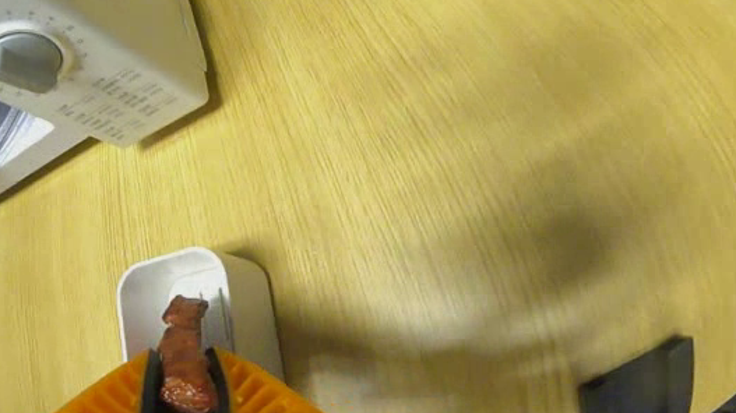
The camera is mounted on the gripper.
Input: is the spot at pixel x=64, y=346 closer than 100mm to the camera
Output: no
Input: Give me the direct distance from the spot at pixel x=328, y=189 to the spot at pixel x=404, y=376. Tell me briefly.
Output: It's about 120mm.
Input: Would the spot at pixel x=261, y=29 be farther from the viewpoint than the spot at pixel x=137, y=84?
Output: yes
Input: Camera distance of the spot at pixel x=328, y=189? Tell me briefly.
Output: The depth is 245mm.
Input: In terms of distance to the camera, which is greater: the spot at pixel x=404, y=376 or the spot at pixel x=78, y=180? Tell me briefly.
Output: The spot at pixel x=78, y=180, by depth.
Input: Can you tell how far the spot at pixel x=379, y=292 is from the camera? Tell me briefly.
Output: It's about 224mm away.
